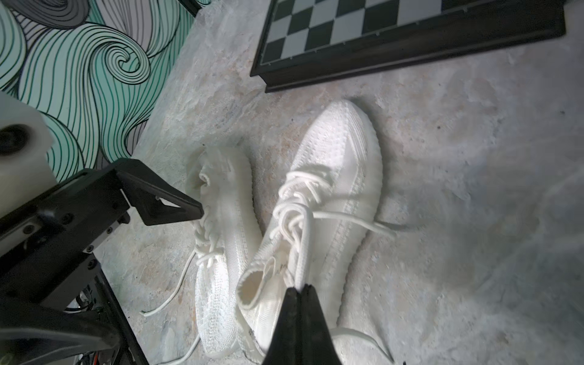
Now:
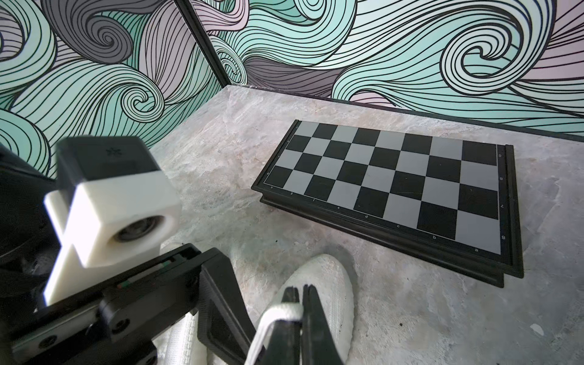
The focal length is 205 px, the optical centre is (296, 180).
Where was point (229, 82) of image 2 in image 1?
[199, 6]
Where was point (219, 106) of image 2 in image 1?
[199, 35]
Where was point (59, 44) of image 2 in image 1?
[20, 19]
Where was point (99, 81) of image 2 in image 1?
[77, 50]
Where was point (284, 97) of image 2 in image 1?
out of view
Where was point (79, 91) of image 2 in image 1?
[65, 67]
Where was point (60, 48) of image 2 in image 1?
[23, 24]
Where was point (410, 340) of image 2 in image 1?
[451, 136]
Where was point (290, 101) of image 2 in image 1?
out of view
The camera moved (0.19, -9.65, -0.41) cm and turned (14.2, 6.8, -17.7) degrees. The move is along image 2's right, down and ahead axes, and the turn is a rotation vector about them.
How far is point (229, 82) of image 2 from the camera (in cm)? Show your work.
In image 1: (199, 6)
Lens distortion: small, but non-square pixels can throw off triangulation
Estimated depth: about 75.3 cm
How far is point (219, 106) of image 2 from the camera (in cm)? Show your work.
In image 1: (199, 35)
Lens distortion: small, but non-square pixels can throw off triangulation
Estimated depth: about 63.6 cm
